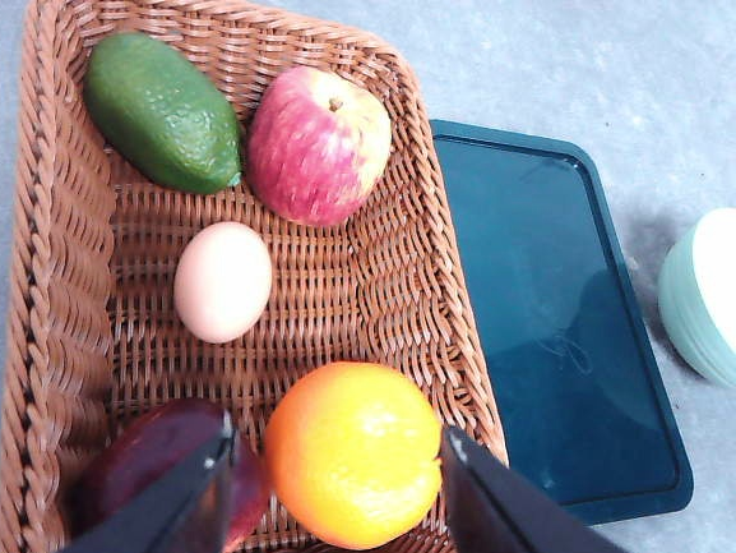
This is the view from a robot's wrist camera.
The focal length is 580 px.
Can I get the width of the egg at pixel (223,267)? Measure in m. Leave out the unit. 0.042
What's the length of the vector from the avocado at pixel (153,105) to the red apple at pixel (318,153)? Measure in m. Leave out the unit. 0.076
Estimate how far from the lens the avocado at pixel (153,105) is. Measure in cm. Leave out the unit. 26.0
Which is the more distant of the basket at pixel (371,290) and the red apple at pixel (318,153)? basket
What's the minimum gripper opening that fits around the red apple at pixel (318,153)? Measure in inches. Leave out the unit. 2.6
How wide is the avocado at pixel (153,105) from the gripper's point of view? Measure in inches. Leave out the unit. 2.1
